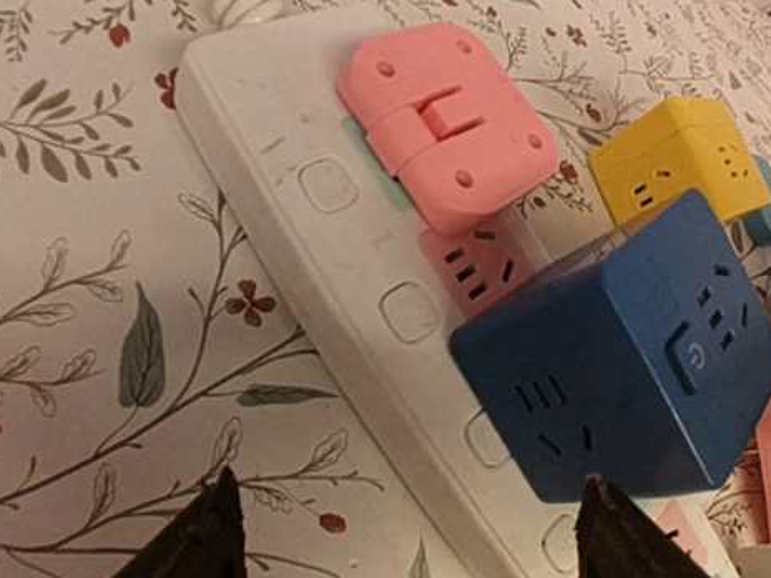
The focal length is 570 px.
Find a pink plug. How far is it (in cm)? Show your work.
Location: (451, 123)
Edge pixels: (387, 35), (506, 205)
Size in pixels = sqrt((506 - 387)^2 + (205 - 35)^2) = 208 px
Actual size ≈ 6.3 cm
Depth = focal length * actual size / size in pixels = 570 * 6.3 / 208 = 17.3 cm
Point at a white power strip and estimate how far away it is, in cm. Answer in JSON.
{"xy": [333, 226], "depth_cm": 15.1}
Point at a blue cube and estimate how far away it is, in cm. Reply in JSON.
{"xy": [632, 367], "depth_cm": 10.7}
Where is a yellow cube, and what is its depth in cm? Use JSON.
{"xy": [687, 145], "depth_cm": 21.7}
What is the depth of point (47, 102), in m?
0.154
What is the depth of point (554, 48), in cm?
29.7
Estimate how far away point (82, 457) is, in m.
0.122
